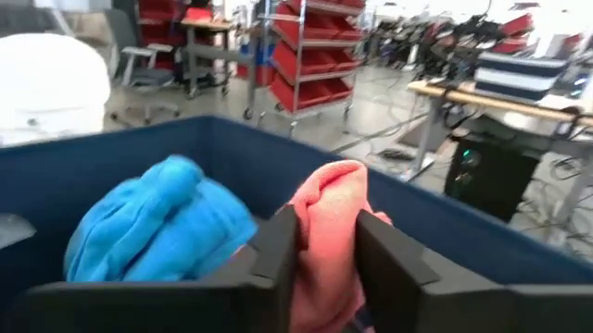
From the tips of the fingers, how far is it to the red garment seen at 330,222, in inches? 0.5 in
